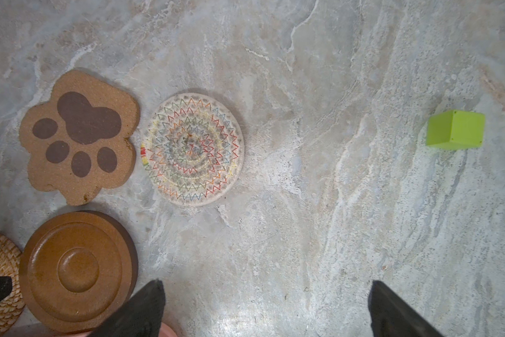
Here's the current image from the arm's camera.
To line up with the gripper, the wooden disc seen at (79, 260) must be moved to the right in this image.
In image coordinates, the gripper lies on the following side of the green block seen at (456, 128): left.
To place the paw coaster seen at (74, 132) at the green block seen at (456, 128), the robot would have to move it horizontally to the right in the image.
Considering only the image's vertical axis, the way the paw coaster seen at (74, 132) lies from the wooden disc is up.
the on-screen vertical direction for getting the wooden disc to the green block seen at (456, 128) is up
